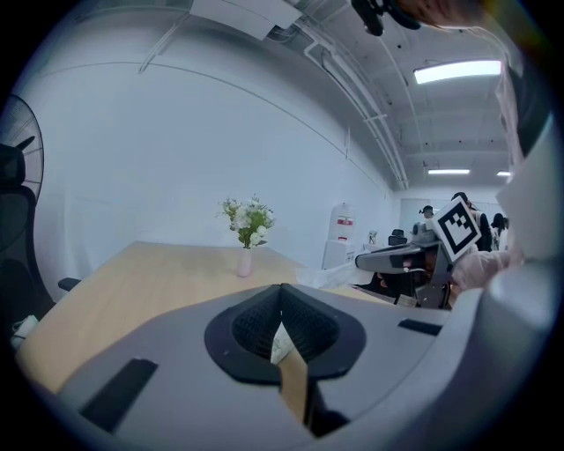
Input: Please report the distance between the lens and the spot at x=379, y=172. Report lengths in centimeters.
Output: 282.8 cm
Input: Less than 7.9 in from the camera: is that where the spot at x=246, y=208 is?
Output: no
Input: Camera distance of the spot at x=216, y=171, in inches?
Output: 33.7 in
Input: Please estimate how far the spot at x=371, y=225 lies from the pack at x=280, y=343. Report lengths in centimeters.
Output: 315.0 cm
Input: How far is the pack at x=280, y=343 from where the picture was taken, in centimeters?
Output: 18.8 cm
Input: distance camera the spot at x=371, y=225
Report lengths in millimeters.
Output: 2619 mm
